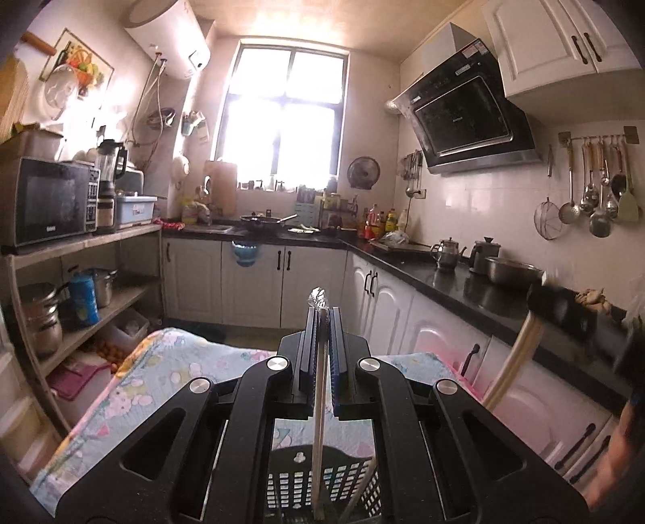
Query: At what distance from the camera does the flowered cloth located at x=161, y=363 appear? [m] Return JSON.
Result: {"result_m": 0.428}
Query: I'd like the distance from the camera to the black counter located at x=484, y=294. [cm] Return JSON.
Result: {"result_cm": 65.6}
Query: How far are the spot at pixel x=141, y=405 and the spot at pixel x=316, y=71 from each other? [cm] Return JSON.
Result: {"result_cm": 272.0}
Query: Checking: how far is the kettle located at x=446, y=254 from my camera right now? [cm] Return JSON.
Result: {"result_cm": 102.0}
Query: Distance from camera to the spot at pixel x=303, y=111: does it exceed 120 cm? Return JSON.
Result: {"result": true}
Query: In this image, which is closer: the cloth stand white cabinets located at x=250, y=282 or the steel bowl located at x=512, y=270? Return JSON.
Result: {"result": "steel bowl"}
